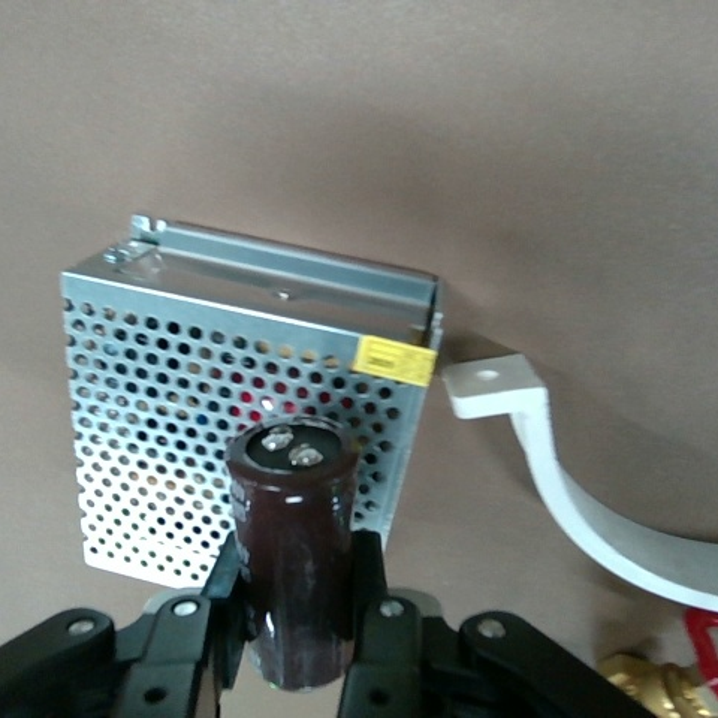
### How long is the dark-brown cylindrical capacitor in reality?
6.3 cm

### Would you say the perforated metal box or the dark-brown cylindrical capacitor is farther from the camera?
the perforated metal box

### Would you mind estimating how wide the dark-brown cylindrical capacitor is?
2.5 cm

